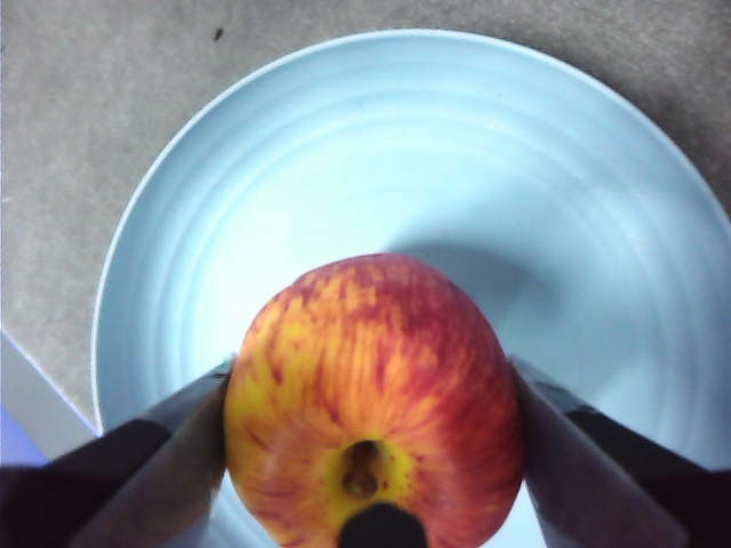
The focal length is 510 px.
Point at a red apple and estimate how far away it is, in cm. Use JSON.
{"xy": [371, 394], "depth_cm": 9.7}
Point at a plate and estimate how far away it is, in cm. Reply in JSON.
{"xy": [468, 153], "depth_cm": 16.1}
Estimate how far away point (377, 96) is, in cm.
16.2
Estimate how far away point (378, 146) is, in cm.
16.8
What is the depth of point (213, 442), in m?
0.109
